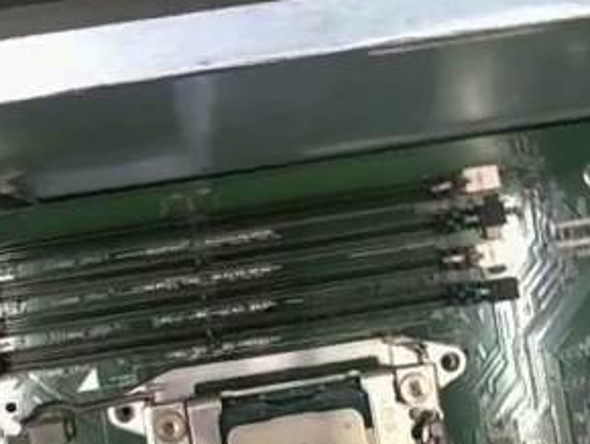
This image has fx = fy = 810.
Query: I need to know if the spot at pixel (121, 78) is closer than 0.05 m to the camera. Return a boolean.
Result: False
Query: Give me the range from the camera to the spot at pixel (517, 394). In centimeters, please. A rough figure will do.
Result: Roughly 24 cm.
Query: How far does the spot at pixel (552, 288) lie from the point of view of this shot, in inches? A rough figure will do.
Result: Roughly 10 in.
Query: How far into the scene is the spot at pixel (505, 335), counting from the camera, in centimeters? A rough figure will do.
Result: Roughly 24 cm.
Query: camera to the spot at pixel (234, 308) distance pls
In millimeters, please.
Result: Roughly 230 mm.
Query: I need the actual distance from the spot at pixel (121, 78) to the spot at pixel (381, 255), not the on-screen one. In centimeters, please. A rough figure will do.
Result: Roughly 16 cm.
